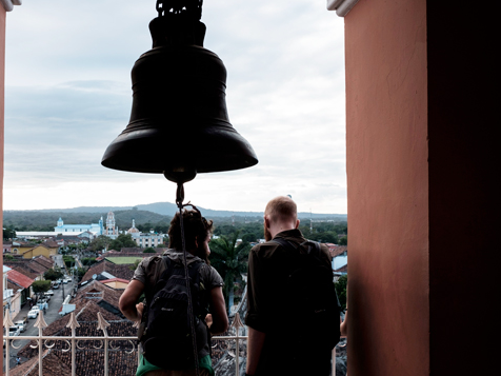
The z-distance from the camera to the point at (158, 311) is 2.45m.
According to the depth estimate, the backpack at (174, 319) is 2.43m from the camera.
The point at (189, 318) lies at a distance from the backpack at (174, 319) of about 0.08m.
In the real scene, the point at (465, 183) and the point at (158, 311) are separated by 1.50m, point to point.
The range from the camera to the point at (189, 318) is 2.43m.
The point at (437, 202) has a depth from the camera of 2.19m.
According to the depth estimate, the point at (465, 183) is 2.20m from the camera.
